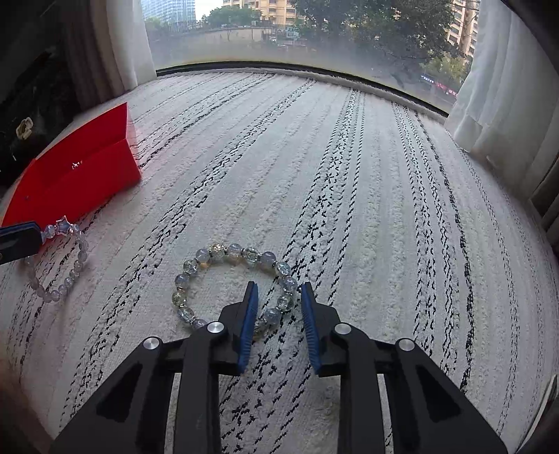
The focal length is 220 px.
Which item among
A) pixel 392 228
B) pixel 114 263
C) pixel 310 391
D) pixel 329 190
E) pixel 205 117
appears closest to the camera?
pixel 310 391

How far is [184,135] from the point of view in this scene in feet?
0.793

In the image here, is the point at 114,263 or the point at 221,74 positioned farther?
the point at 221,74

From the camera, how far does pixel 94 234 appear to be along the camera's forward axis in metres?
0.148

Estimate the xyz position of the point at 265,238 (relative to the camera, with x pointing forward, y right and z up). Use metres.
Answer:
(0.154, -0.009, -0.004)

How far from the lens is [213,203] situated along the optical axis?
17.3 centimetres

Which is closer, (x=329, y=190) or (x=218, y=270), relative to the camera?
(x=218, y=270)

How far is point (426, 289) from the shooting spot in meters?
0.131

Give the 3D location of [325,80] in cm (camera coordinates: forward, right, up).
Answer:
(41.1, 11.4, 36.5)

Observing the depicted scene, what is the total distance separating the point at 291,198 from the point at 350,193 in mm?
56

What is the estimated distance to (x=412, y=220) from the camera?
171mm

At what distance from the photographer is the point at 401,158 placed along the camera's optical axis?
233mm

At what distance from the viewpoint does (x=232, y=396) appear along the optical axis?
91mm

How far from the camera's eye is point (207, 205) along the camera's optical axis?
0.171 m

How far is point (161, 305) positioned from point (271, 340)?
0.244 feet

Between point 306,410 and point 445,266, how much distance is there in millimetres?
156

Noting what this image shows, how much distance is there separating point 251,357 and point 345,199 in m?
0.144
